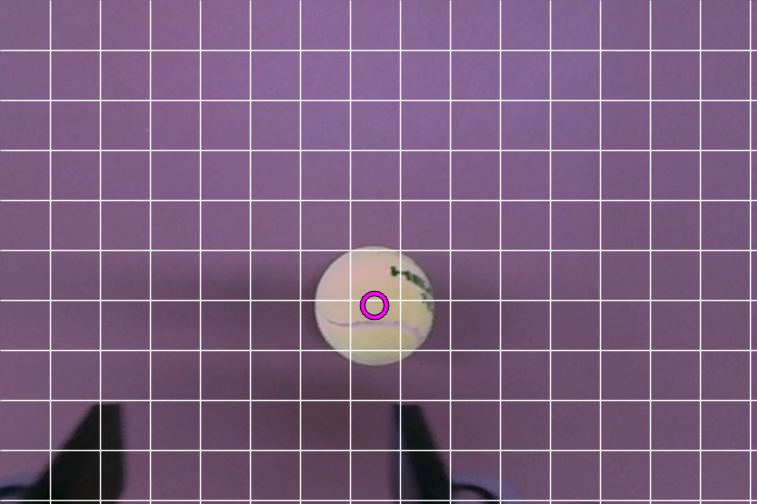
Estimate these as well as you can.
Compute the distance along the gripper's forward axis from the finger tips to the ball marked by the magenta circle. 173 millimeters in the pointing direction.
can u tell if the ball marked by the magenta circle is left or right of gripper The ball marked by the magenta circle? right.
